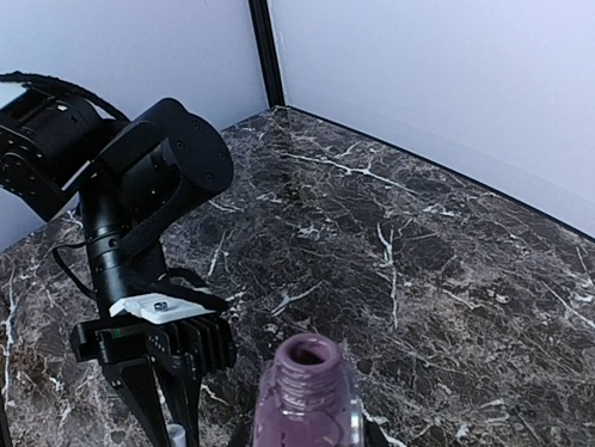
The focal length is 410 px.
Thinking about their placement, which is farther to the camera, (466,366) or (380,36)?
(380,36)

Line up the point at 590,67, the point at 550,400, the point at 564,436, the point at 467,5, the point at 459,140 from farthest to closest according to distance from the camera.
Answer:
the point at 459,140, the point at 467,5, the point at 590,67, the point at 550,400, the point at 564,436

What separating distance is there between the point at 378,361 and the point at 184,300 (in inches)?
9.40

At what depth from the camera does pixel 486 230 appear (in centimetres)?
49.8

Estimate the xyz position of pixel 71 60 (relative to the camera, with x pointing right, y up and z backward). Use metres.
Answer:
(-0.422, 0.305, -0.643)

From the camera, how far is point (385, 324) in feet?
1.354

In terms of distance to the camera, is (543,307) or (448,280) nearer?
(543,307)

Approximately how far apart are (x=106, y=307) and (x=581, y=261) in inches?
20.22

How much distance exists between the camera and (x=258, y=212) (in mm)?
599

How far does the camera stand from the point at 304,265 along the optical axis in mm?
501

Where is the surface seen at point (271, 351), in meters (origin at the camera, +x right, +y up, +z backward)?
(-0.027, -0.132, -0.407)

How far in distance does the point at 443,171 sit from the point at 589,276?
0.928ft

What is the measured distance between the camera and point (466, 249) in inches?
18.87

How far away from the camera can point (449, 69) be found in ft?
1.821

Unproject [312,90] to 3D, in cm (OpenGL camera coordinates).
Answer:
(3.1, 28.6, -84.9)

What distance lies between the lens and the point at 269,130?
0.812 m

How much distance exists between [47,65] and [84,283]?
0.415 m

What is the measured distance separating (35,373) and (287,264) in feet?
1.158

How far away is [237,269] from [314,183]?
20.3cm

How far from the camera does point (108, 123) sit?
278mm

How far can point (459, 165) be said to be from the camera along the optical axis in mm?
631

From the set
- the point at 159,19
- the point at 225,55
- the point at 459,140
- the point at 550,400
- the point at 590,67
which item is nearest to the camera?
the point at 550,400

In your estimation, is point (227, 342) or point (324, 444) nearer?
point (324, 444)
